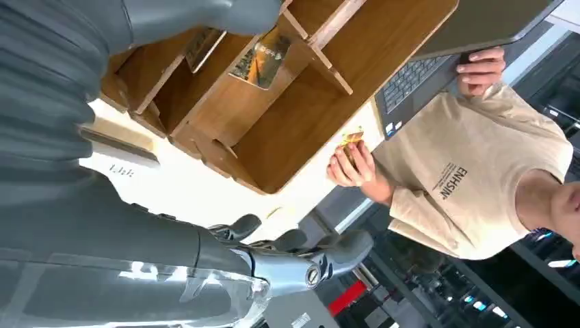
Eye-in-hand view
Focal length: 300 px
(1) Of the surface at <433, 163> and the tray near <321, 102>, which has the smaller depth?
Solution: tray near <321, 102>
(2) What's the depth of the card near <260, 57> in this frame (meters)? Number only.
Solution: 0.214
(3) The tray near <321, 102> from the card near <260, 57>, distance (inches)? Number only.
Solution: 2.2
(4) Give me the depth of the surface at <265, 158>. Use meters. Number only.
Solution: 0.227
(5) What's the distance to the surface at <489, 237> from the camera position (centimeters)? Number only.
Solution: 67.9
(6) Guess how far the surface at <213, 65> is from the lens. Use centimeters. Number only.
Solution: 17.0
